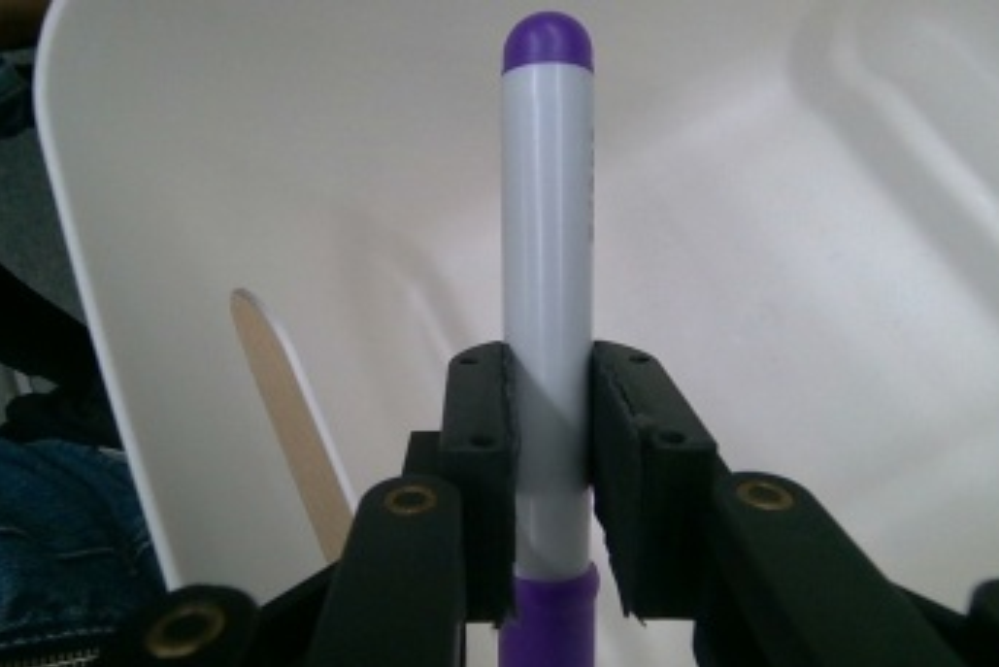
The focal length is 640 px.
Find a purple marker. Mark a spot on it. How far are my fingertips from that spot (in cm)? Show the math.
Where the fingertips would meet: pixel (543, 385), depth: about 11.2 cm
Purple marker: pixel (549, 56), depth: about 9.1 cm
Forward = object depth - fingertip depth = 9.1 - 11.2 = -2.1 cm
Right of the fingertips: about -0.1 cm
Down from the fingertips: about -4.9 cm
Straight-line distance = sqrt(forward^2 + right^2 + down^2) = sqrt((-2.1)^2 + (-0.1)^2 + (-4.9)^2) = 5.3 cm
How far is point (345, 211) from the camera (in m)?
0.190
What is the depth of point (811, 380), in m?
0.206
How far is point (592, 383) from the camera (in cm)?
9.6
